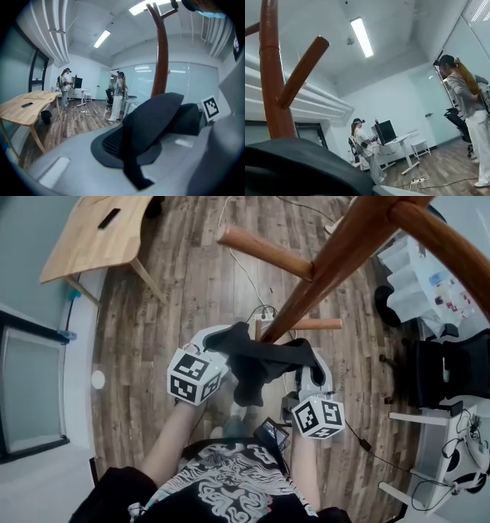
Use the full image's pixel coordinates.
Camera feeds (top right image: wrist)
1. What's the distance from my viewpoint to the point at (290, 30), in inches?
approximately 88.9 in
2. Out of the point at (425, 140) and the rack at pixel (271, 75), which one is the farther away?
the point at (425, 140)
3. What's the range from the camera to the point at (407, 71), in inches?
approximately 165.8 in
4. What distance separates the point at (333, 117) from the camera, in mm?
approximately 3563 mm
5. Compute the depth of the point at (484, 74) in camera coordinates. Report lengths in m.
approximately 1.962 m
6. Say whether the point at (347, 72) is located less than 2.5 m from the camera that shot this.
nope
